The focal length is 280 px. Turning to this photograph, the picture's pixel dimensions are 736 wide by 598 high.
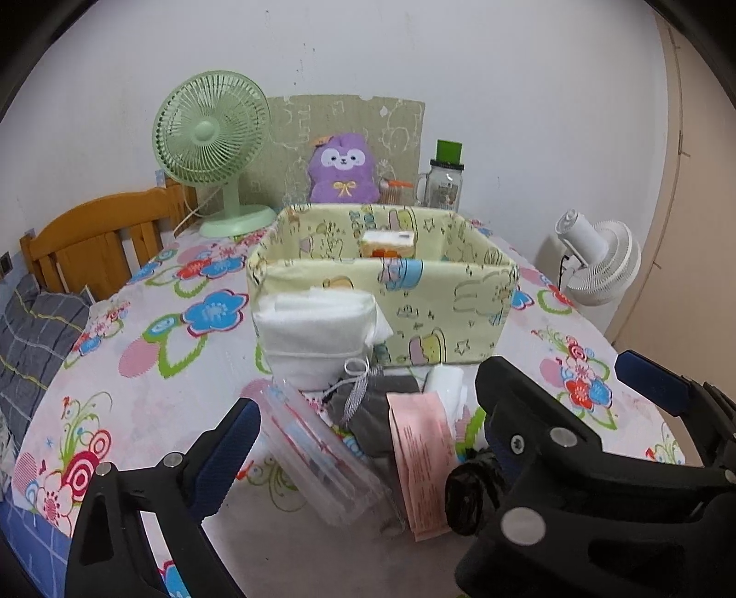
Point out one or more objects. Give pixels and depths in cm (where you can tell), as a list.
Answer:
- green desk fan [212,143]: 33.3 cm
- clear plastic case [322,458]
- wooden chair [97,235]
- tissue pack [388,243]: 26.3 cm
- purple plush [343,170]: 49.9 cm
- pink packet [421,456]: 14.6 cm

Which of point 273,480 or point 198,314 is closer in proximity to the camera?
point 273,480

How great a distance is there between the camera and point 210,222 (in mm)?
490

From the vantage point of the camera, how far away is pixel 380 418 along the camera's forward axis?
6.45 inches

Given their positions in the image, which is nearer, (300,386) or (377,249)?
(300,386)

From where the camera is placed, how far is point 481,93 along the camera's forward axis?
491mm

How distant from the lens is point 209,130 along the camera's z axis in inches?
12.40

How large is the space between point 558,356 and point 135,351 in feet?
1.492

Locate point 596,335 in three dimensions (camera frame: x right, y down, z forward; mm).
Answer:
(301, 19, 290)

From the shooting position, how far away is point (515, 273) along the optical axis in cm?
18.7

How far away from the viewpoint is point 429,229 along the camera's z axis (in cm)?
30.8

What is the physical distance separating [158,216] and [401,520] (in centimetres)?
79.4

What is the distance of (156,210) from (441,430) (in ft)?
2.547

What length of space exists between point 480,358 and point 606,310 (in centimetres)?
123.3

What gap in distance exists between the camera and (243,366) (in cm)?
22.7

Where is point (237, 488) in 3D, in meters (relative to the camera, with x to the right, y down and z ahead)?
(-0.085, 0.106, 0.143)

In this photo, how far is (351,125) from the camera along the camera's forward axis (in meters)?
0.533

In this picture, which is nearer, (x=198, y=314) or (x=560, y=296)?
(x=198, y=314)
